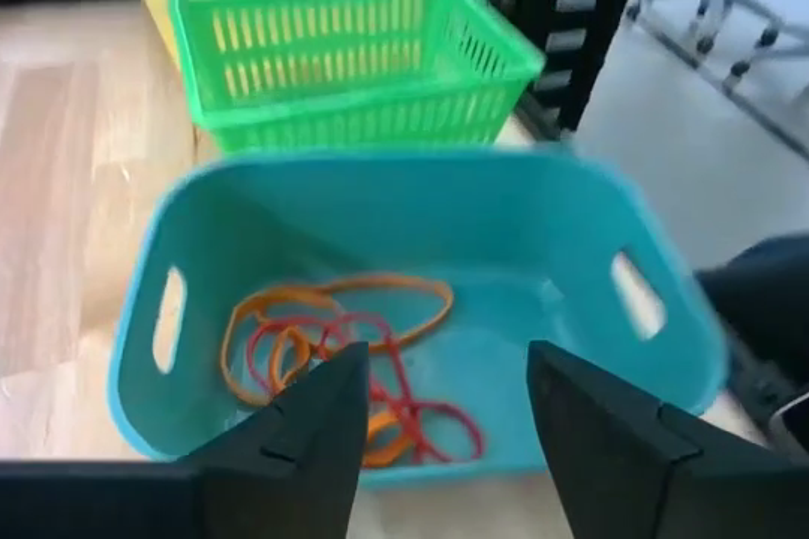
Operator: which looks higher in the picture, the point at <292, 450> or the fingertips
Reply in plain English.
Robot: The fingertips are higher in the picture.
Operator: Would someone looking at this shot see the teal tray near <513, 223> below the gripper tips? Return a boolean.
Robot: False.
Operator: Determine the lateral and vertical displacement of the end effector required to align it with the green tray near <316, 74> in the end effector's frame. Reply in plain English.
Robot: Shift 6.5 centimeters left and 6.9 centimeters up.
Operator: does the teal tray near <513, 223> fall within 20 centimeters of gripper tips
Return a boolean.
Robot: true
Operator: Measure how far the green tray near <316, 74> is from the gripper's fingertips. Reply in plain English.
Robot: Roughly 22.9 centimeters.
